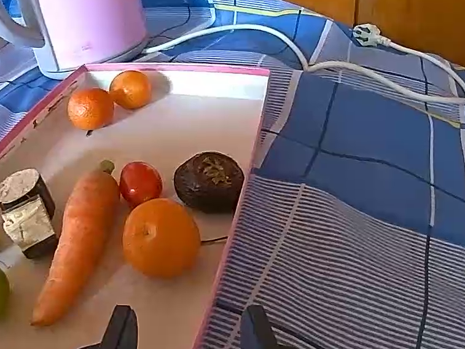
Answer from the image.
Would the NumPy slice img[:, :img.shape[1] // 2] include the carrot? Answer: yes
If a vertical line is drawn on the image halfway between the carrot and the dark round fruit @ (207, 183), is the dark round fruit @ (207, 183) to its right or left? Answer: right
